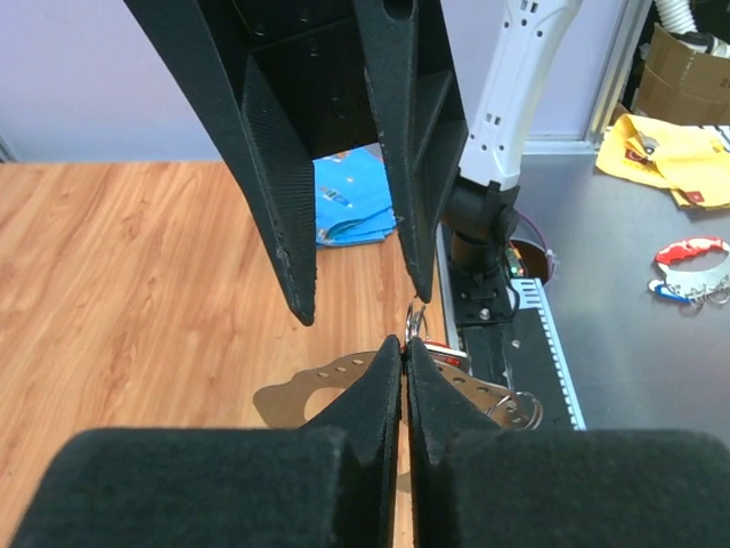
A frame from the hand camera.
Between pixel [292, 158] and pixel [15, 498], the one lying at greater depth is pixel [15, 498].
A string stretched from pixel [343, 88] to pixel [292, 158] would measure 3.1cm.
The actual distance between pixel [318, 317] and pixel [334, 359] is close to 6.3cm.
The z-distance from the camera to pixel [135, 462] is 3.4cm.
Between pixel [343, 88] and pixel [334, 359], the lens is nearest to pixel [343, 88].
The Euclidean distance from pixel [58, 360] to pixel [15, 498] measures 15.1cm.
Measured from the camera, pixel [58, 360] is 57.6cm away.
